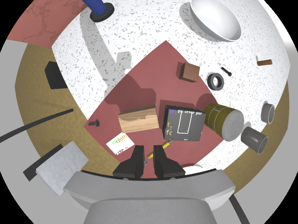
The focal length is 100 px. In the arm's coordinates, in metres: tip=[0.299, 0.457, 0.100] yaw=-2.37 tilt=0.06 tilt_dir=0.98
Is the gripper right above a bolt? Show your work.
Bolt: at (96, 124)
Going straight down, the gripper lands at: (151, 124)
Error right in the picture ≈ -0.163 m
Error up in the picture ≈ -0.017 m
Picture right, in the arm's axes = (cos(yaw), sin(yaw)) = (cos(-2.37), sin(-2.37)) = (-0.717, -0.697)
Picture up, in the arm's axes = (-sin(yaw), cos(yaw)) = (0.697, -0.717)
Move = error right × picture right + error up × picture up = -0.163 × (-0.717, -0.697) + (-0.017) × (0.697, -0.717) = (0.105, 0.126) m
Target = tip + move = (0.299, 0.457) + (0.105, 0.126) = (0.404, 0.583) m
Distance to move = √(0.105² + 0.126²) = 0.164 m
Lined up (within 0.02 m)? 0.164 ≥ 0.02, so no
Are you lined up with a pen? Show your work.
Pen: at (164, 147)
Going straight down, the gripper lands at: (151, 124)
Error right in the picture ≈ 0.039 m
Error up in the picture ≈ -0.089 m
Picture right, in the arm's axes = (cos(yaw), sin(yaw)) = (cos(-2.37), sin(-2.37)) = (-0.717, -0.697)
Picture up, in the arm's axes = (-sin(yaw), cos(yaw)) = (0.697, -0.717)
Move = error right × picture right + error up × picture up = 0.039 × (-0.717, -0.697) + (-0.089) × (0.697, -0.717) = (-0.090, 0.037) m
Target = tip + move = (0.299, 0.457) + (-0.090, 0.037) = (0.209, 0.494) m
Distance to move = √((-0.090)² + 0.037²) = 0.097 m
Lined up (within 0.02 m)? 0.097 ≥ 0.02, so no
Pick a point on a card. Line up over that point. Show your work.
Card: at (119, 143)
Going straight down, the gripper lands at: (151, 124)
Error right in the picture ≈ -0.099 m
Error up in the picture ≈ -0.088 m
Picture right, in the arm's axes = (cos(yaw), sin(yaw)) = (cos(-2.37), sin(-2.37)) = (-0.717, -0.697)
Picture up, in the arm's axes = (-sin(yaw), cos(yaw)) = (0.697, -0.717)
Move = error right × picture right + error up × picture up = -0.099 × (-0.717, -0.697) + (-0.088) × (0.697, -0.717) = (0.010, 0.132) m
Target = tip + move = (0.299, 0.457) + (0.010, 0.132) = (0.309, 0.589) m
Distance to move = √(0.010² + 0.132²) = 0.132 m
Lined up before moving (within 0.02 m)? 0.132 ≥ 0.02, so no
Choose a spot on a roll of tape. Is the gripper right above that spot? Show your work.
Roll of tape: at (219, 80)
Going straight down, the gripper lands at: (151, 124)
Error right in the picture ≈ 0.201 m
Error up in the picture ≈ 0.111 m
Picture right, in the arm's axes = (cos(yaw), sin(yaw)) = (cos(-2.37), sin(-2.37)) = (-0.717, -0.697)
Picture up, in the arm's axes = (-sin(yaw), cos(yaw)) = (0.697, -0.717)
Move = error right × picture right + error up × picture up = 0.201 × (-0.717, -0.697) + 0.111 × (0.697, -0.717) = (-0.067, -0.220) m
Target = tip + move = (0.299, 0.457) + (-0.067, -0.220) = (0.232, 0.237) m
Distance to move = √((-0.067)² + (-0.220)²) = 0.230 m
Lined up (within 0.02 m)? 0.230 ≥ 0.02, so no
